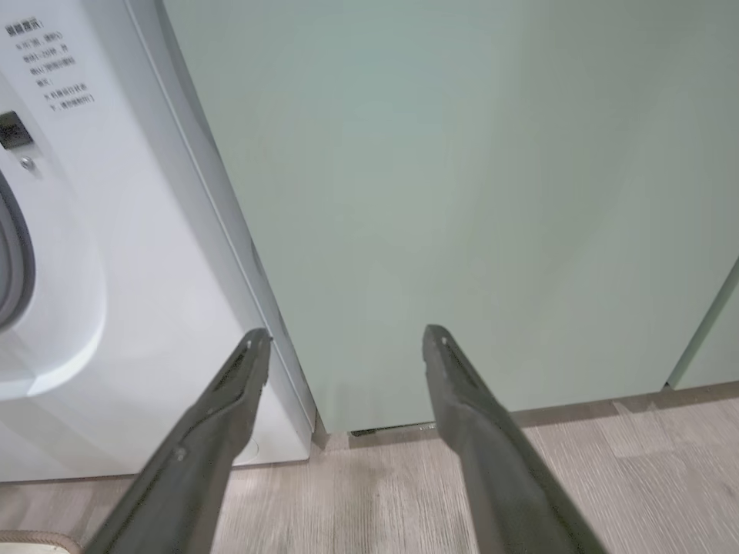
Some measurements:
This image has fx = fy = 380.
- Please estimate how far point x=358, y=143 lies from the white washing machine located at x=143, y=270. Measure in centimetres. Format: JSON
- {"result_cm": 19.1}
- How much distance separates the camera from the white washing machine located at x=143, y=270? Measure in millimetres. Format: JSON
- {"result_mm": 279}
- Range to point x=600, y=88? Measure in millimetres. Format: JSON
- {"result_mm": 234}
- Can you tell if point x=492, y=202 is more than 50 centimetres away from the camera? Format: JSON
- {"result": false}
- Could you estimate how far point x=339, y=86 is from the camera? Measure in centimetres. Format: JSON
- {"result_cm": 21.8}
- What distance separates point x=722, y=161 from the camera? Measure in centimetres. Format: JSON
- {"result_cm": 27.5}
